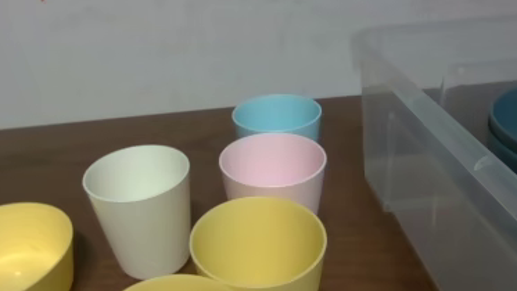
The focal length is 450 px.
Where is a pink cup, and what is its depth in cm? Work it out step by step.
Position in the image: (272, 162)
Edges: (219, 159), (322, 176)
Apparent span = √((322 − 219)² + (176 − 159)²) = 104 px
Real span ≈ 7.7 cm
Distance from the camera = focal length × real span ÷ apparent span = 450 × 7.7 ÷ 104 = 33.3 cm
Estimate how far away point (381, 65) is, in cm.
31.3
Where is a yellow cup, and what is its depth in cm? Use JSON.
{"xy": [259, 236], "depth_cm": 29.3}
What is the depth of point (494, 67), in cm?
40.5
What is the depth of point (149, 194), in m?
0.37
